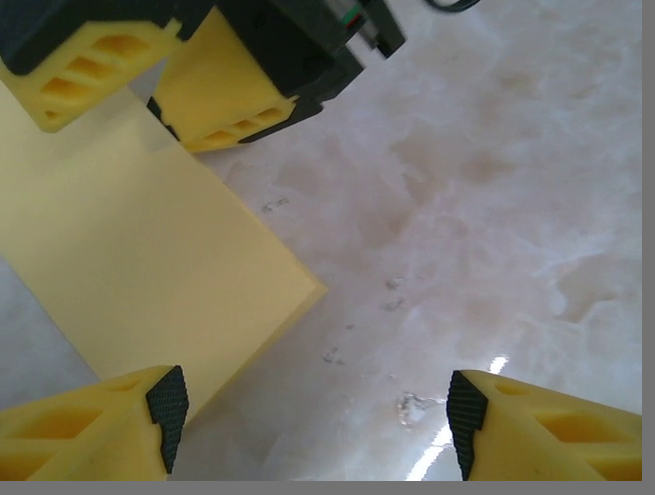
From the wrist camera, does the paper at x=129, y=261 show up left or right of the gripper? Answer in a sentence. From the hand's current position, the paper at x=129, y=261 is to the left.
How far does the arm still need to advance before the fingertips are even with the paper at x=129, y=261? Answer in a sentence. Counting only the direction the gripper points, the paper at x=129, y=261 is ahead of the jaw tips by 9.1cm.
